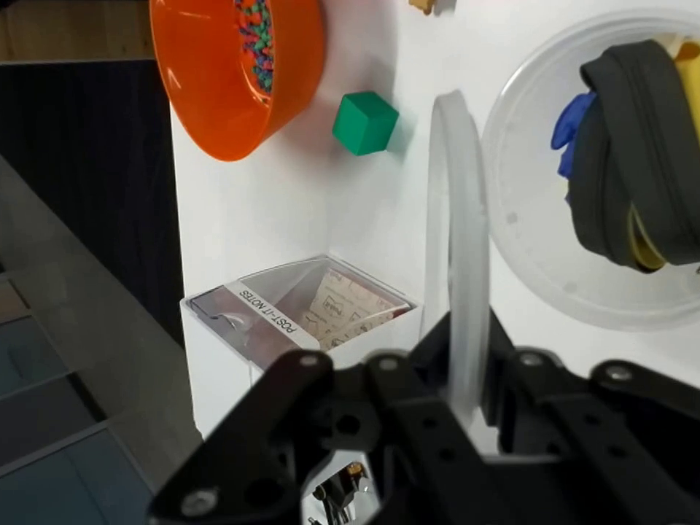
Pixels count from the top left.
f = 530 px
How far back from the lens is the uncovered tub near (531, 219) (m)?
It's roughly 0.234 m from the lens.
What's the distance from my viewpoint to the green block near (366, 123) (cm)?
34.7 cm or so.
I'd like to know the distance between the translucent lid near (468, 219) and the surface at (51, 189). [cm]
The distance is about 413.8 cm.
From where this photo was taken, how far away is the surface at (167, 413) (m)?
Approximately 3.297 m.
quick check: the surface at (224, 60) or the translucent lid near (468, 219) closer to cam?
the translucent lid near (468, 219)
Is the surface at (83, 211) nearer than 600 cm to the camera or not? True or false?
true
